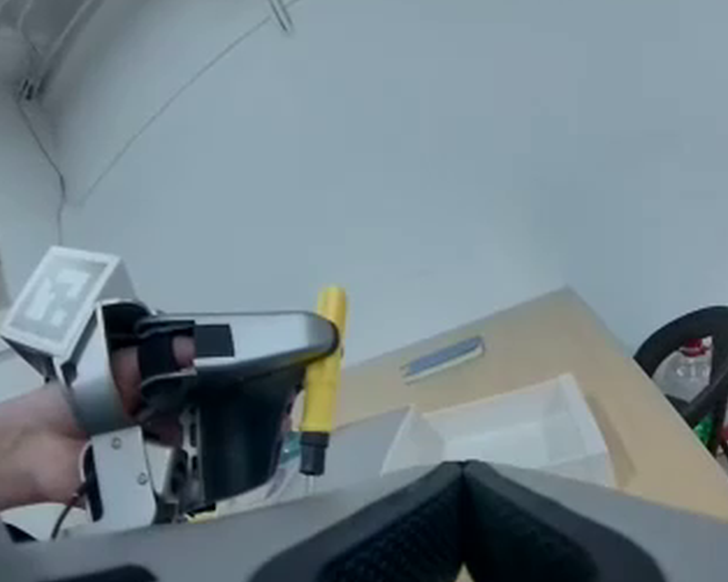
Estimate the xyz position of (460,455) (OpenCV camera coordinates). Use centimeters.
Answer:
(12.2, 22.5, 43.3)

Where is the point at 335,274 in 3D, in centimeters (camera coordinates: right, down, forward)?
(-10.8, -6.0, 131.5)

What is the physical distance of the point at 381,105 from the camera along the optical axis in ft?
3.739

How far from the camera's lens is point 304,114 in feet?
4.143

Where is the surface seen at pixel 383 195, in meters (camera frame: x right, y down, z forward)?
(0.061, -0.326, 1.189)

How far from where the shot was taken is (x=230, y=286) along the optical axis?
1535 mm

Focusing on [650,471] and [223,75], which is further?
[223,75]

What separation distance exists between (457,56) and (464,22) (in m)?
0.135

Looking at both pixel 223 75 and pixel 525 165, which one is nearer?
pixel 525 165

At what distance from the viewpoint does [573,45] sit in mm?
851

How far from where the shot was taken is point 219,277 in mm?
1554

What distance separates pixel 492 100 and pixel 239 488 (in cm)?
117.8

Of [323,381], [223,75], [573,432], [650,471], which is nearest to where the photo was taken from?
[323,381]

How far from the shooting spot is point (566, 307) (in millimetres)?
809

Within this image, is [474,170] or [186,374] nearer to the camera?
[186,374]

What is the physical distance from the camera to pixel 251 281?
1.482m

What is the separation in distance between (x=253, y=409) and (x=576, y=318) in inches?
29.18

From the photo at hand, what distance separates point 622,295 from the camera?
918mm

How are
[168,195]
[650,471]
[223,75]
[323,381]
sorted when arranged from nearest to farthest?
[323,381]
[650,471]
[223,75]
[168,195]

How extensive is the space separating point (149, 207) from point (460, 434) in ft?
5.990

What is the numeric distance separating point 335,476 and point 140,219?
1829 millimetres

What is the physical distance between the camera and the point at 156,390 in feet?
0.573

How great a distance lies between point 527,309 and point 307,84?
3.710 feet
